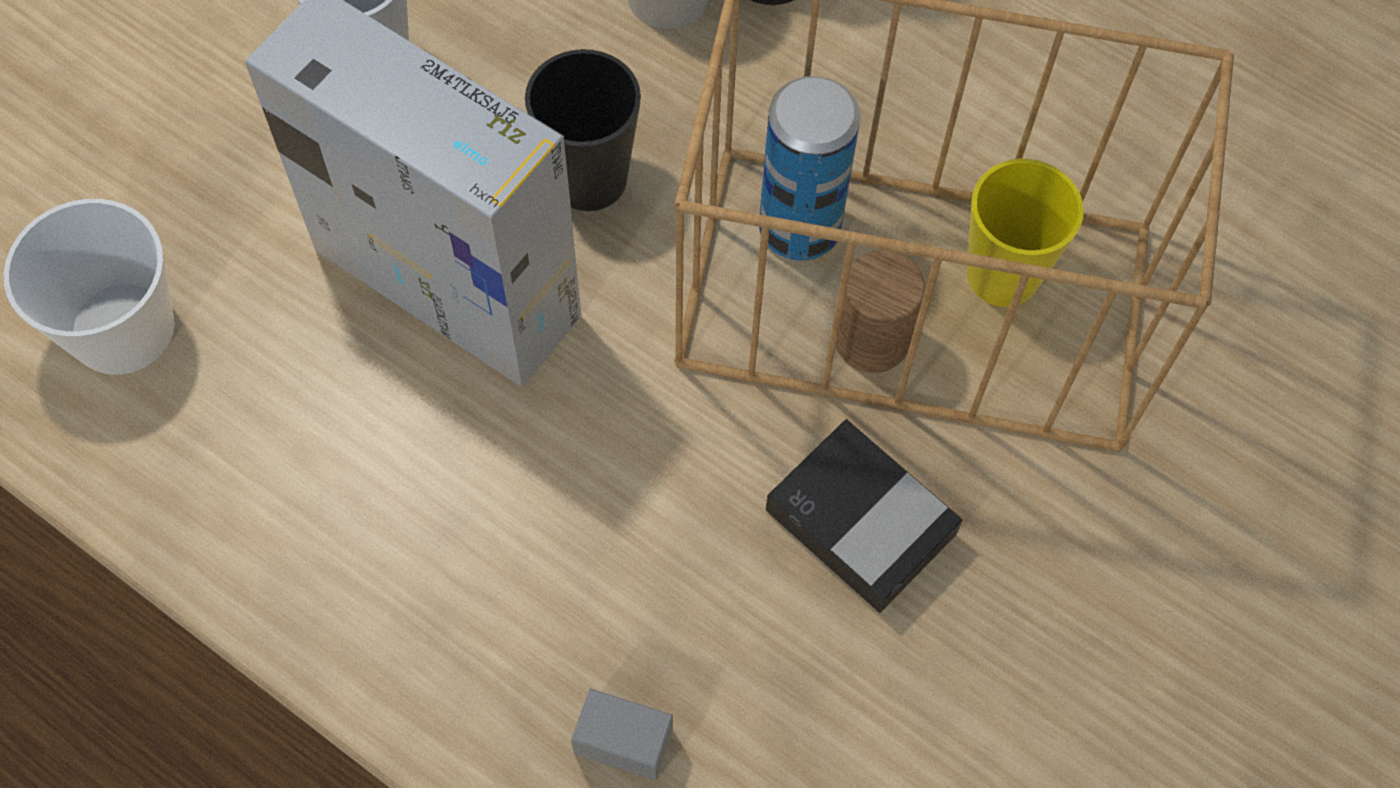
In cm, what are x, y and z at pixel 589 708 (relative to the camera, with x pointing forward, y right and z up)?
(95.8, -6.0, -17.2)

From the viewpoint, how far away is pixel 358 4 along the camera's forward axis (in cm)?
114.6

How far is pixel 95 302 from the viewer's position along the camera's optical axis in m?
1.09

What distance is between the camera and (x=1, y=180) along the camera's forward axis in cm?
113.2

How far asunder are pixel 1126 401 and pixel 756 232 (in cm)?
25.5

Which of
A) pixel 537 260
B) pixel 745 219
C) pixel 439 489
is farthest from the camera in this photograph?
pixel 439 489

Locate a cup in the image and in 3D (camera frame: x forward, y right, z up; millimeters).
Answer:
(586, 113), at (1116, -72, 179)

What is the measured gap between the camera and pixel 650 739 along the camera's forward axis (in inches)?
37.44

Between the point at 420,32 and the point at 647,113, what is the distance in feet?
0.55

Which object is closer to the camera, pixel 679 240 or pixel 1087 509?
pixel 679 240

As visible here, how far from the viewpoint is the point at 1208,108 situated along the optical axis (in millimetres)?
1169

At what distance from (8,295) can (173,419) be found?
120mm

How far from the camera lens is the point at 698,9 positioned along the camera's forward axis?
1.18 metres

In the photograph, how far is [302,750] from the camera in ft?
6.00

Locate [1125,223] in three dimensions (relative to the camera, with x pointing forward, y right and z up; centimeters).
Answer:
(112.3, 27.3, 10.9)

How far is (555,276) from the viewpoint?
3.336ft

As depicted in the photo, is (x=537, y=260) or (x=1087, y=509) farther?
(x=1087, y=509)

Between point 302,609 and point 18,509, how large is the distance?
1.06 m
